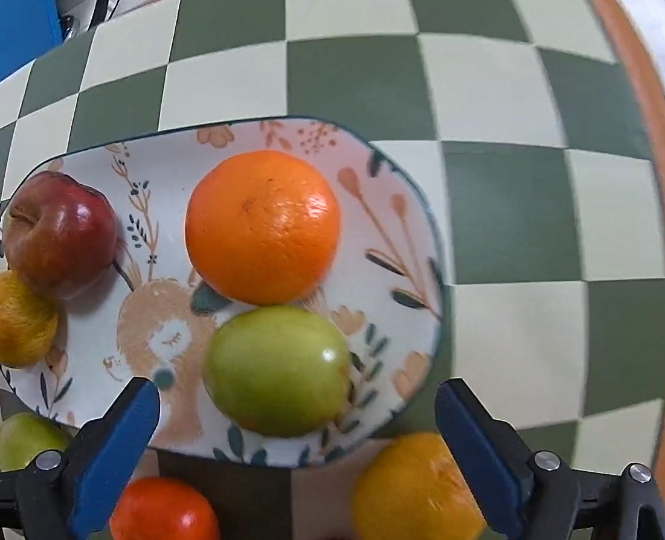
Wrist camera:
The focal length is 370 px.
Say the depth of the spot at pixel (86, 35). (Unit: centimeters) That's 21.3 centimeters.
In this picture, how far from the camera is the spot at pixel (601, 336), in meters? The depth is 0.164 meters.
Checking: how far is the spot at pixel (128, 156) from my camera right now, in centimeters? The depth is 17.1 centimeters.
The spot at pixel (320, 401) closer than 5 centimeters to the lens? No.
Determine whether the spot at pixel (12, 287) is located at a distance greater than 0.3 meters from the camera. No.
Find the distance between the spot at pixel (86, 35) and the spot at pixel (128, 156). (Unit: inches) It comes to 6.7 inches.
